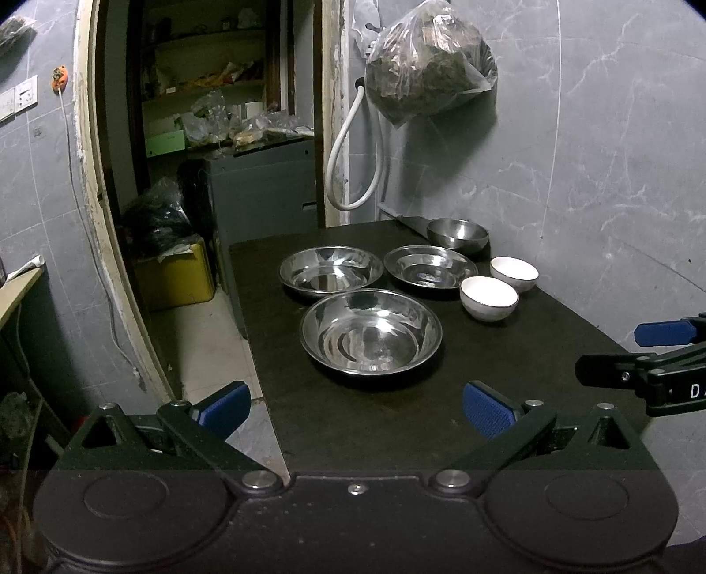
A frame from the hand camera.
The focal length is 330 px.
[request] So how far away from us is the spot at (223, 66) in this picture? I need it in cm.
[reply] 151.3 centimeters or so.
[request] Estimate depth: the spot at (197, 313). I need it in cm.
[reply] Its depth is about 172.0 centimeters.
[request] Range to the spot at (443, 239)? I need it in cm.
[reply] I'd say 58.7 centimeters.
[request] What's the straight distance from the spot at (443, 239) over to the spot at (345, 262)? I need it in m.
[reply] approx 0.188 meters
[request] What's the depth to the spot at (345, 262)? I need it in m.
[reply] Depth: 0.550 meters.
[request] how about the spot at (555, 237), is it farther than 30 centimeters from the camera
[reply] Yes
